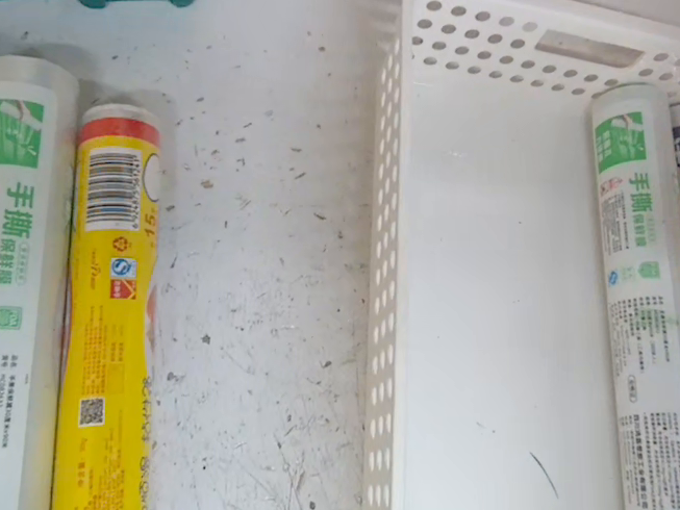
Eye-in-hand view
Input: Please report the distance between the lens and the point at (x=404, y=226). Answer in millimeters. Roughly is fine. Return JSON.
Output: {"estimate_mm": 330}
Input: Give me the depth of the point at (x=75, y=157). Answer in millimeters. Roughly is fine. Return JSON.
Output: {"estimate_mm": 350}
Input: Measure how far the point at (x=610, y=476) and the point at (x=75, y=157) are from each other. Answer in millimeters. Roughly is fine. Return JSON.
Output: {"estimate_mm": 331}
Input: How far does the camera sit from the point at (x=560, y=357) in millimeters? Roughly is fine. Return JSON.
Output: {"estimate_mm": 410}
Input: Distance of the point at (x=437, y=353) from the lens in millimeters? Roughly is fine. Return JSON.
Output: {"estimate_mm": 394}
Input: From this vantage point, how far off is the point at (x=414, y=209) in millimeters? Roughly is fine. Return JSON.
Output: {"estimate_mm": 414}
